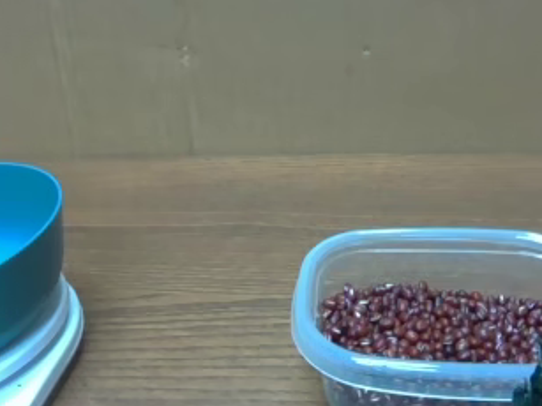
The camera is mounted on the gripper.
Tell me the distance between pixel (489,242) and pixel (514,203). (Unit: mm) Roughly is fine. Tell me briefly.
Around 199 millimeters, point to point.
Tell me the distance between pixel (117,34) and pixel (290,165). (Unit: mm) Roughly is fine. Tell me briefly.
Around 236 millimeters, point to point.
Tell me the distance between pixel (375,131) and pixel (129,327). (Unit: mm) Roughly is fine. Tell me briefly.
Around 349 millimeters, point to point.
What's the depth of pixel (129,327) in this frame (mm)? Roughly is fine. Answer in a sentence.
It's roughly 399 millimeters from the lens.
